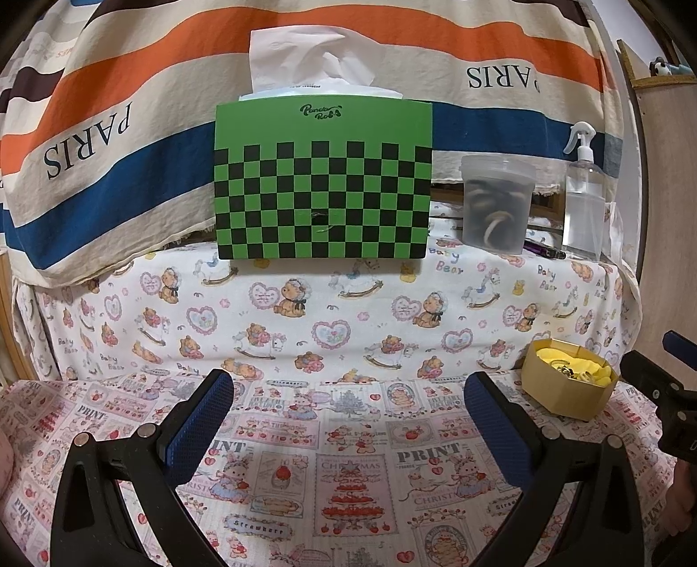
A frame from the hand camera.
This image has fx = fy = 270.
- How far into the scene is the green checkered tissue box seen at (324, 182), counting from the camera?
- Its depth is about 19.4 centimeters.
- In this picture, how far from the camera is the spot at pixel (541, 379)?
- Maybe 21.2 centimeters.
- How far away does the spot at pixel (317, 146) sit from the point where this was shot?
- The camera is 18.4 centimeters from the spot at pixel (317, 146).
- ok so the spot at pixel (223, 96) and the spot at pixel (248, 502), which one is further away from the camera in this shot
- The more distant is the spot at pixel (223, 96).
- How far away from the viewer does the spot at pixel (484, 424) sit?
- 7.6 centimeters.
